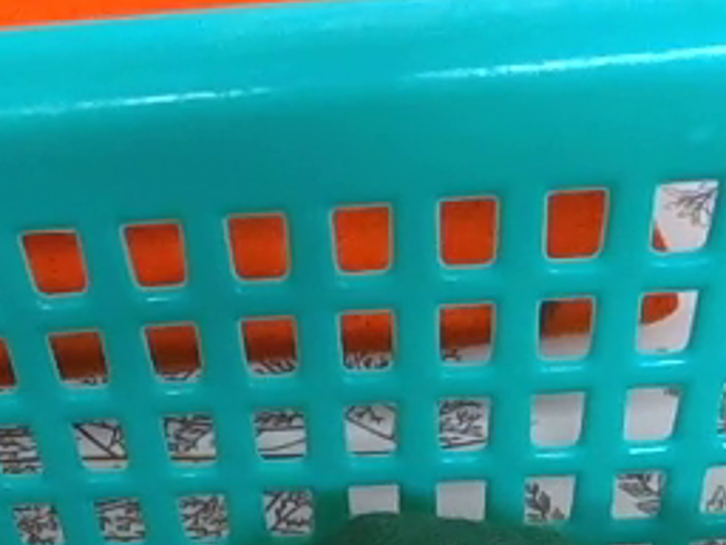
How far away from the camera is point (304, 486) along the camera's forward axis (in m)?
0.137

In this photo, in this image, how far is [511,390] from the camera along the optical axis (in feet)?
0.423

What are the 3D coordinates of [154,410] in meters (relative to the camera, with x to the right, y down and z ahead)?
(-0.024, 0.016, 0.126)

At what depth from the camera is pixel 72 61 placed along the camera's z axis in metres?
0.103

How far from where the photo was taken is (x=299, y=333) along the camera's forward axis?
12.0 cm

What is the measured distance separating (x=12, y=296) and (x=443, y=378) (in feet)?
0.160

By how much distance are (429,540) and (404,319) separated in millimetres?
24

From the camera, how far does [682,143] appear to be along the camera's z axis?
4.26 inches

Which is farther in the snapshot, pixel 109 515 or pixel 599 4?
pixel 109 515

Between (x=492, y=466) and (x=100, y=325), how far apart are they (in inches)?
2.01

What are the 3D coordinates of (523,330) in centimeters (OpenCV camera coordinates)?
(1.7, 0.6, 12.3)

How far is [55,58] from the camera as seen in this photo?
10.3 cm

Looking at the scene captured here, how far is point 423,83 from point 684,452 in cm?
6.1

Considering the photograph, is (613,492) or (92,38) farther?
(613,492)

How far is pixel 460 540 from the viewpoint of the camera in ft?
0.400

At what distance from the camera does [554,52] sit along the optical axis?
0.103 m

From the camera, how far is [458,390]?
128mm

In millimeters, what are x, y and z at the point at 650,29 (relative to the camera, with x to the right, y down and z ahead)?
(26, -22, 105)

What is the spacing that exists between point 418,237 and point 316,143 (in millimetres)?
15

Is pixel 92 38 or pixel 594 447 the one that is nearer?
pixel 92 38

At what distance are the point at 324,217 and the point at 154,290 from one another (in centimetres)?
2.0
